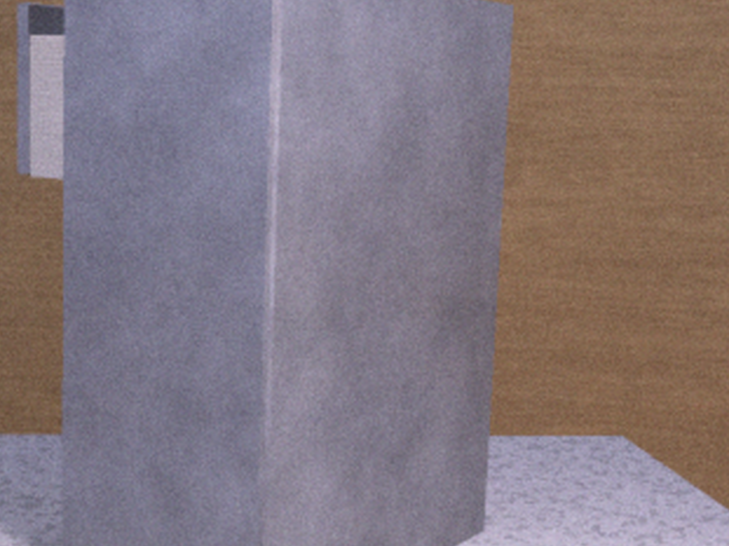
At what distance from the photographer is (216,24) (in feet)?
2.214

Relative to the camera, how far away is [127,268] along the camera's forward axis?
0.735 metres

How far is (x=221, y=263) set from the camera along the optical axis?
69.0 centimetres

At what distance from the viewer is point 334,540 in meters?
0.756

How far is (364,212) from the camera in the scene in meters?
0.743

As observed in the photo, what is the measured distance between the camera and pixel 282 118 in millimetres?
664

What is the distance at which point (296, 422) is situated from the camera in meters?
0.708

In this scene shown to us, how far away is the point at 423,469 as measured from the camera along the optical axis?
33.12 inches
